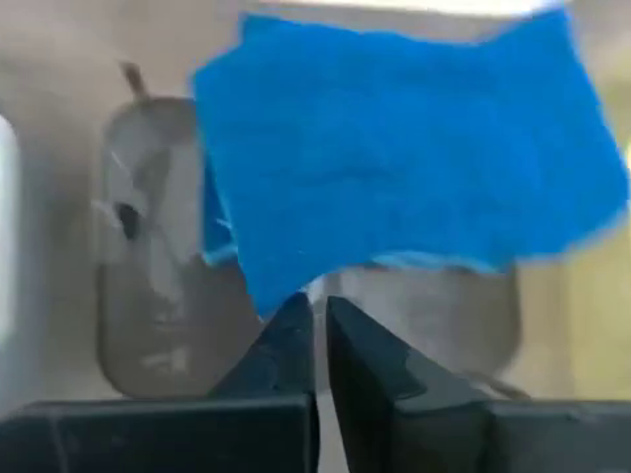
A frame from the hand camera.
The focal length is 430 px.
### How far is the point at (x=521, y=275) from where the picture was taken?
About 20.0 centimetres.

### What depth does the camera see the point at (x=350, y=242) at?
About 10.6 centimetres.

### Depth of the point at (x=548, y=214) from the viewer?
About 11.4 centimetres.

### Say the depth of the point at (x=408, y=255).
About 11.0 centimetres.

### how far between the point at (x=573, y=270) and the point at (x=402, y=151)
About 14.0 centimetres.

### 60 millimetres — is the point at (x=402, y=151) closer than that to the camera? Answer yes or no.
No.

